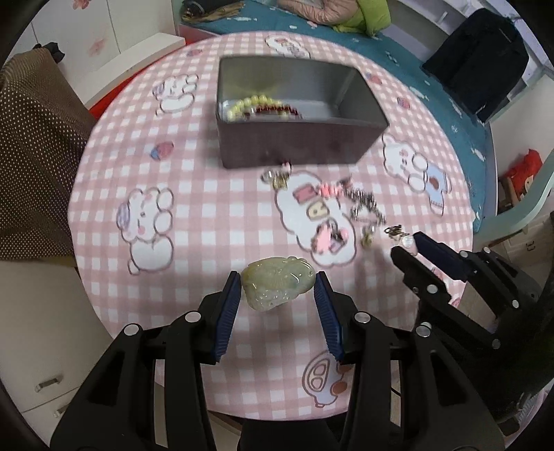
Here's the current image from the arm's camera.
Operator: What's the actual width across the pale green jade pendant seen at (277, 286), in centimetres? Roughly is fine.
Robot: 3
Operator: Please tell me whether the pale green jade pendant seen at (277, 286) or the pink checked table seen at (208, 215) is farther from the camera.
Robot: pink checked table
